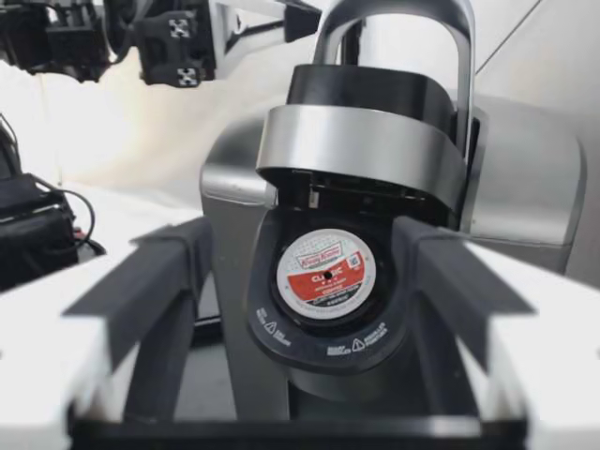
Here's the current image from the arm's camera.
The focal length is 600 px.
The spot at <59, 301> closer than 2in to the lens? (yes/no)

no

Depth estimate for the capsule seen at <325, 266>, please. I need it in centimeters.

30.3cm.

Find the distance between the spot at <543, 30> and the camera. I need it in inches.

Approximately 22.4in.

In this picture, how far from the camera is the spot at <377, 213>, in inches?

Somewhere near 12.5in.

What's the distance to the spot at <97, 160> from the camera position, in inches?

39.9in or so.

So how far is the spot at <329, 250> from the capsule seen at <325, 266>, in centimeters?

About 0.9cm.

